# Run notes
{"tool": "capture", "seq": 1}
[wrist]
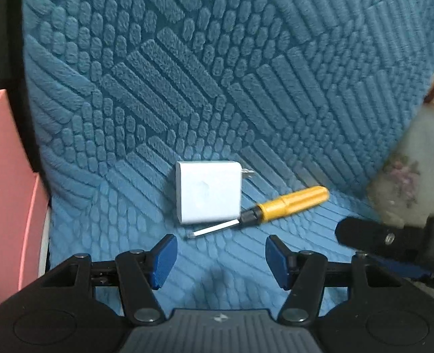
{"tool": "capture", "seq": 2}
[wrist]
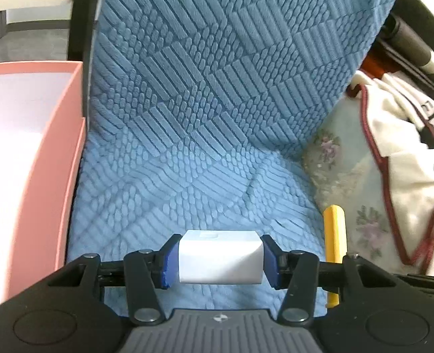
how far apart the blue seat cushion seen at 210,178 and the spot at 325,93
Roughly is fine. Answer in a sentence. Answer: It's about 9 in.
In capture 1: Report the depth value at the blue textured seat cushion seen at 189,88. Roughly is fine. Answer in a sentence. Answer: The blue textured seat cushion seen at 189,88 sits about 7 in away.
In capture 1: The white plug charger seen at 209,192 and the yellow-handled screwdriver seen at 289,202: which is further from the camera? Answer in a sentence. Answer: The yellow-handled screwdriver is farther.
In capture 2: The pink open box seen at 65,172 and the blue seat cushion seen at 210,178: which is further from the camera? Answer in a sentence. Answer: The blue seat cushion is the farther one.
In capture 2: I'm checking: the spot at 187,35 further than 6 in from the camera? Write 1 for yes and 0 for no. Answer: 1
